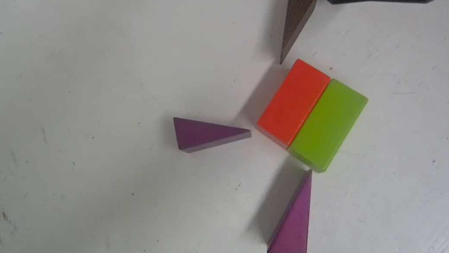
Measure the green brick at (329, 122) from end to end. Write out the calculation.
Physical span ~ 6.2 cm
Opposite edges: (305, 163), (350, 88)
Apparent span = sqrt((350 - 305)**2 + (163 - 88)**2) = 87 px
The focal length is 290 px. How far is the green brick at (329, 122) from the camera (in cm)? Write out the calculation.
Distance from the camera = focal length * physical span / apparent span = 290 * 6.2 / 87 = 20.7 cm
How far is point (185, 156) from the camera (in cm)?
25.9
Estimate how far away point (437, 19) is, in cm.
24.5
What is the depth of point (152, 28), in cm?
29.4
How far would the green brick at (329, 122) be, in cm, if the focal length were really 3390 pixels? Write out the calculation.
Distance from the camera = focal length * physical span / apparent span = 3390 * 6.2 / 87 = 241.6 cm
